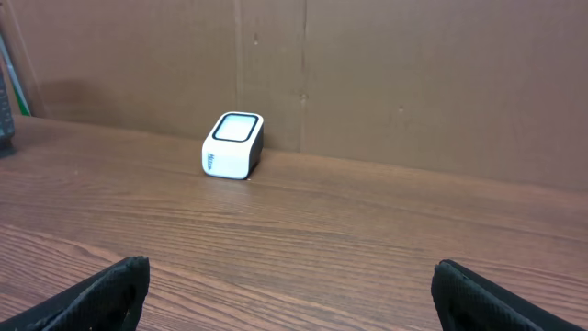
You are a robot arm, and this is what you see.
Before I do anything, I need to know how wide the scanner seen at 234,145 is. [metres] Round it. Approximately 0.11 m.
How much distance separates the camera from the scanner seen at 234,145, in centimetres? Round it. Roughly 52 cm.
